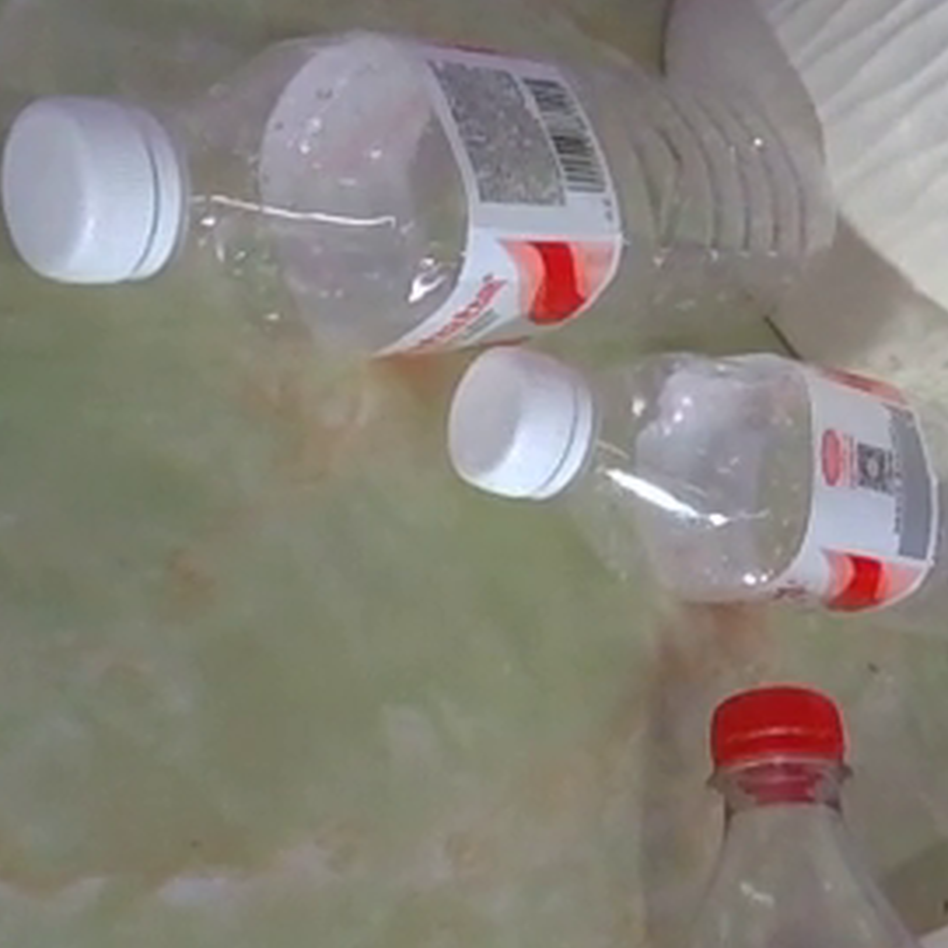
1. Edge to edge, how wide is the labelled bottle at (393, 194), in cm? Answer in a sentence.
A gripper closing on the labelled bottle at (393, 194) needs an opening of about 6.3 centimeters.
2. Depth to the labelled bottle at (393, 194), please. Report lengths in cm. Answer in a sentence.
From where the picture was taken, the labelled bottle at (393, 194) is about 26.7 centimeters away.
